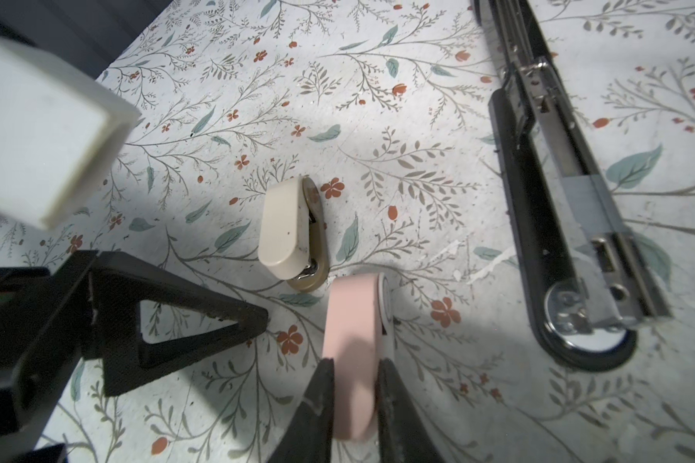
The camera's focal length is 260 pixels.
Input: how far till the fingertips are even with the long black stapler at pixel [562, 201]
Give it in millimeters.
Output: Around 40 millimeters forward.
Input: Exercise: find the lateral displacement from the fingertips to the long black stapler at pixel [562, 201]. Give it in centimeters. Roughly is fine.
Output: 9 centimeters to the right to line up with the long black stapler at pixel [562, 201].
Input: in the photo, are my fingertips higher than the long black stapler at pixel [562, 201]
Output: No.
